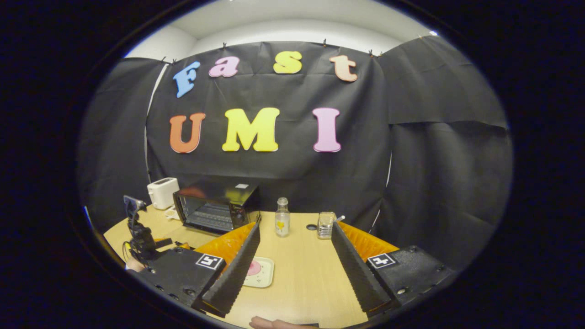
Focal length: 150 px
Depth estimate for the point at <216, 69>, please. Report lengths in mm. Use a full sentence.
The camera is separated from the point at <216, 69> by 712 millimeters.

Could you estimate how far the point at <301, 132> is from the camera, in mm? Use a full sentence.
The point at <301, 132> appears at a camera distance of 833 millimeters.

How far off is the point at <373, 118> from whoever took this picture, in mm? Use a full sentence.
The point at <373, 118> lies at roughly 810 millimeters from the camera.

Is the point at <289, 260> in front of the point at <281, 175>, as seen from the camera?
yes

How far from the camera would you say the point at <179, 188> is, in mm? Use a full sentence.
In this image, the depth of the point at <179, 188> is roughly 808 millimeters.

Is the gap between the camera and the point at <348, 83> smaller than 400 millimeters?
no

